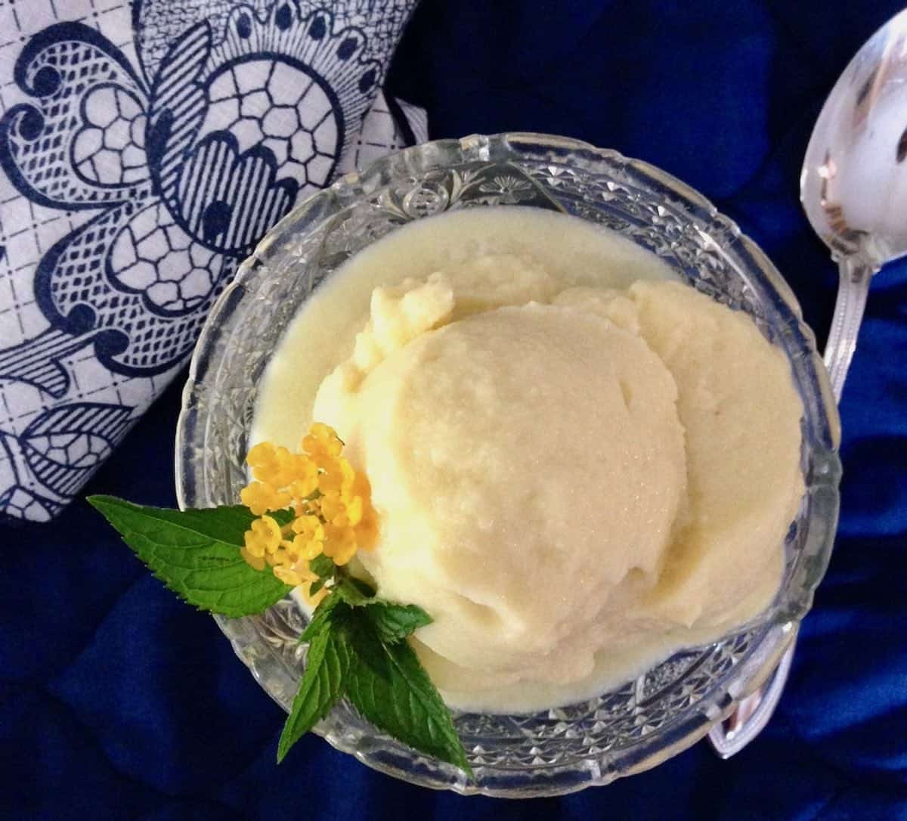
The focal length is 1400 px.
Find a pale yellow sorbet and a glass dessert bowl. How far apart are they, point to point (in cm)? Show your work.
Pale yellow sorbet: at (566, 472), depth ≈ 24.0 cm
Glass dessert bowl: at (620, 210), depth ≈ 29.6 cm
Gap in the image plane ≈ 5.5 cm
Depth gap = 29.6 − 24.0 = 5.6 cm
Total distance = √(gap in the image plane² + depth gap²) = √(5.5² + 5.6²) = 7.8 cm
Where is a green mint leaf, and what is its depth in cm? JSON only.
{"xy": [196, 554], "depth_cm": 25.7}
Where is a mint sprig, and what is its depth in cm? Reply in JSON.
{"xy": [330, 635], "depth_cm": 25.3}
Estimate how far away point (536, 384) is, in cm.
24.2
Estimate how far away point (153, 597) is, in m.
0.31
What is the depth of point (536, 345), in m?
0.25
